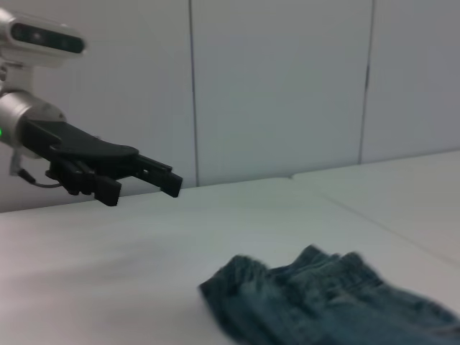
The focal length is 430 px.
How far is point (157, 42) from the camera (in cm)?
73.8
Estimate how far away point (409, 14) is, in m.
0.90
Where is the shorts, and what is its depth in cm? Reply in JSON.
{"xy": [330, 301], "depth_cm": 45.0}
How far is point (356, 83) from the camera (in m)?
0.90
